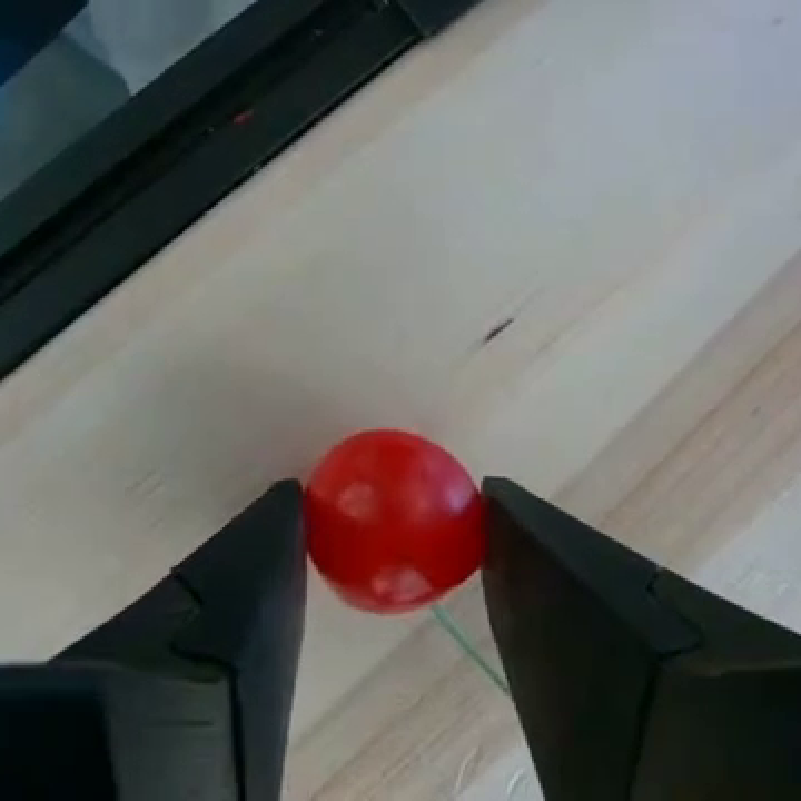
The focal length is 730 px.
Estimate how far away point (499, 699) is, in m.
0.117
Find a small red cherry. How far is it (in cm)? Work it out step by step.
Location: (392, 519)
Opposite edges: (389, 427), (400, 612)
Span in pixels = √((400 - 389)² + (612 - 427)²) = 185 px
Real span ≈ 2.4 cm
Distance from the camera = focal length × real span / span in pixels = 730 × 2.4 / 185 = 9.5 cm
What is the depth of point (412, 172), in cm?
11.3
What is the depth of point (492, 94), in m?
0.115
